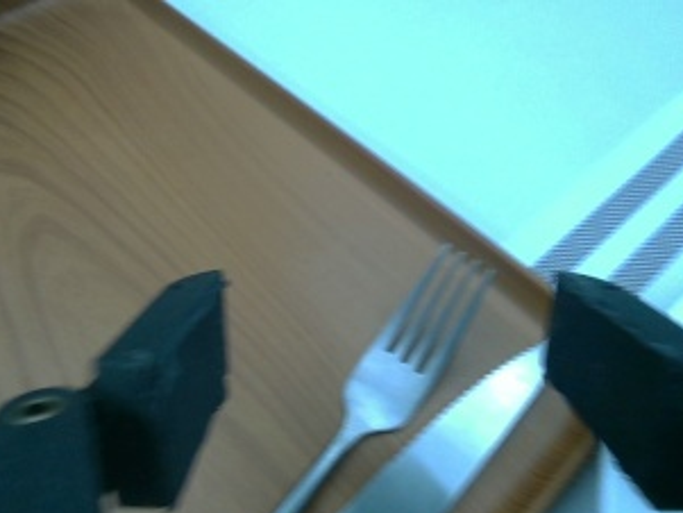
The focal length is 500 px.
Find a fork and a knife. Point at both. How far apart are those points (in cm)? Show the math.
Fork: pixel (409, 350), depth ≈ 16.7 cm
Knife: pixel (443, 452), depth ≈ 14.6 cm
Difference in the image plane ≈ 2.8 cm
Depth difference = 16.7 − 14.6 = 2.1 cm
Total distance = √(difference in the image plane² + depth difference²) = √(2.8² + 2.1²) = 3.5 cm
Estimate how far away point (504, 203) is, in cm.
20.7
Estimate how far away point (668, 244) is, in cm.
19.3
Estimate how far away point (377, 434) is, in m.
0.15
